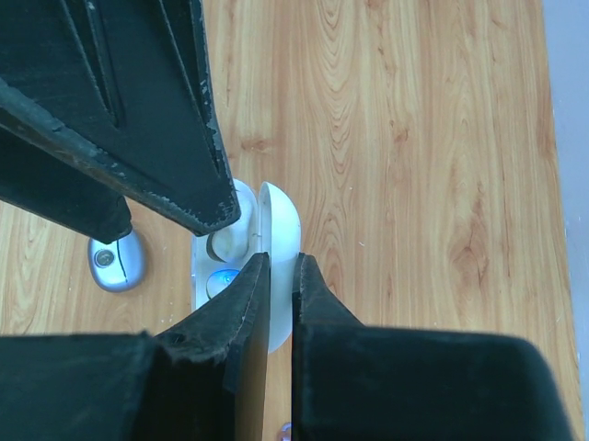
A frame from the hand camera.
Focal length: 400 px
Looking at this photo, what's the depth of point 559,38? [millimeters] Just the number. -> 559
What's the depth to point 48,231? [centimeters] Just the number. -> 36.5
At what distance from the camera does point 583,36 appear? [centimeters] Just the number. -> 52.4
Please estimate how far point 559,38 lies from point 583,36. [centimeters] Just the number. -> 3.8
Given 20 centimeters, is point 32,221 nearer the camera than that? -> No.
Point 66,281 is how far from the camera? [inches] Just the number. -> 14.3
